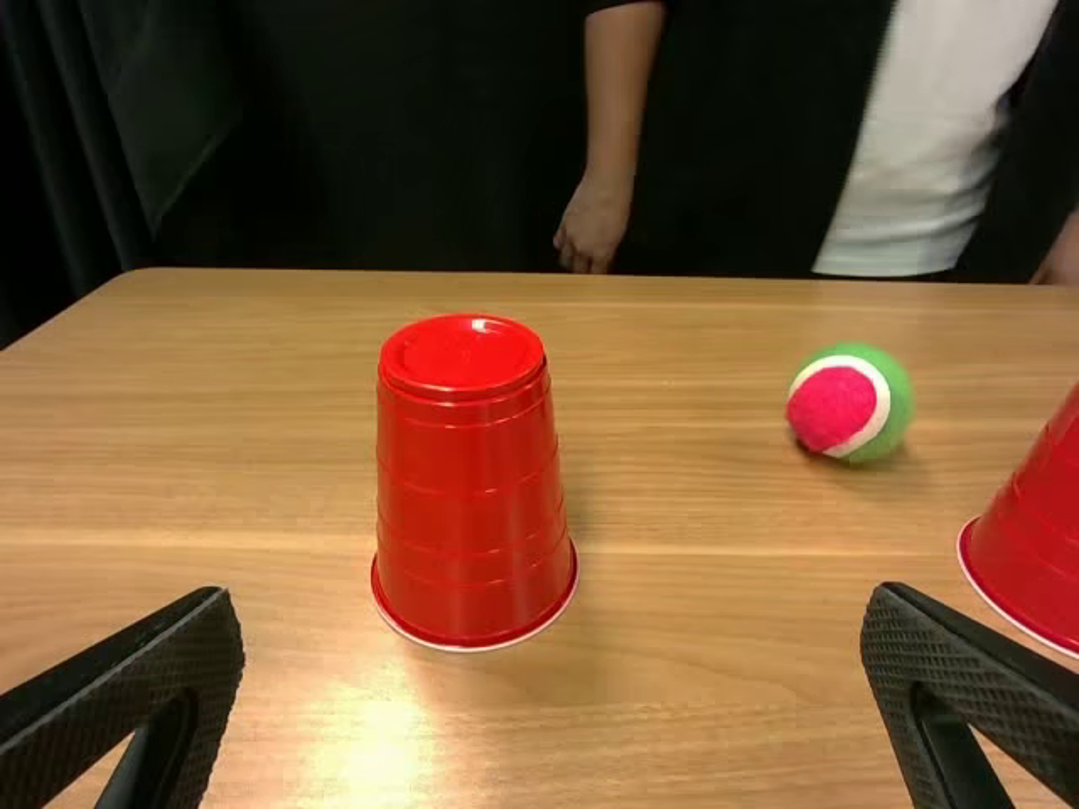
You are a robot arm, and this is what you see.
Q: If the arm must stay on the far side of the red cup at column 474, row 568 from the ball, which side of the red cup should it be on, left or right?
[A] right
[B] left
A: B
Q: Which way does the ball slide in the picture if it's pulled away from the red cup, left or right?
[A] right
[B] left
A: A
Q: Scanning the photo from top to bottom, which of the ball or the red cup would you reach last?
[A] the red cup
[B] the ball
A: A
